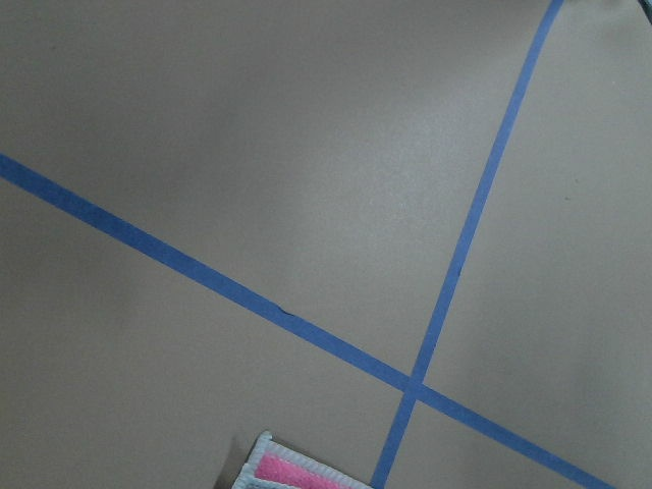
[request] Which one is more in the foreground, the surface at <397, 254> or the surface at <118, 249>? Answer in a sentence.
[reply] When the surface at <397, 254> and the surface at <118, 249> are compared by distance to the camera, the closer is the surface at <118, 249>.
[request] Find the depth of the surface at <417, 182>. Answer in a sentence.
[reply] From the look of it, the surface at <417, 182> is 0.318 m from the camera.
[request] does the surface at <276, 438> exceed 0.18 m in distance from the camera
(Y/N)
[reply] Y
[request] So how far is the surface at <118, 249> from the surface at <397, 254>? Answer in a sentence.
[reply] The distance from the surface at <118, 249> to the surface at <397, 254> is 0.165 m.
